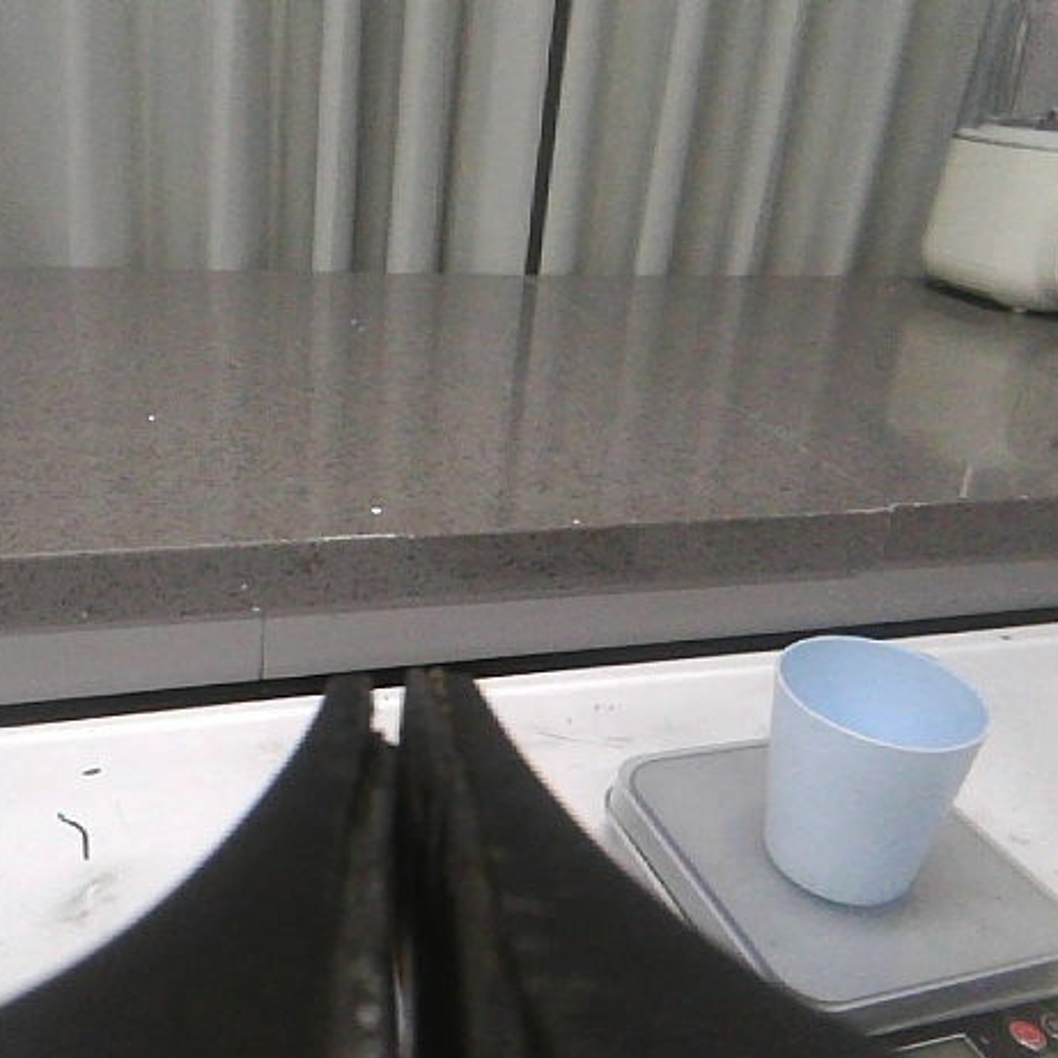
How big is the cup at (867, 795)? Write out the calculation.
True size ≈ 10.1 cm
Opposite edges: (852, 902), (889, 643)
Apparent size = √((889 − 852)² + (902 − 643)²) = 262 px
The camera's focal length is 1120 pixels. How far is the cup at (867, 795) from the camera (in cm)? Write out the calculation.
Distance from the camera = focal length × true size ÷ apparent size = 1120 × 10.1 ÷ 262 = 43.2 cm
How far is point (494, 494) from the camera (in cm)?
64.5
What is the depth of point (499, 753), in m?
0.101
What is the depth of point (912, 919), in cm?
43.4
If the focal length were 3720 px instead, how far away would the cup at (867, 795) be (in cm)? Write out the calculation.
Distance from the camera = focal length × true size ÷ apparent size = 3720 × 10.1 ÷ 262 = 143.4 cm
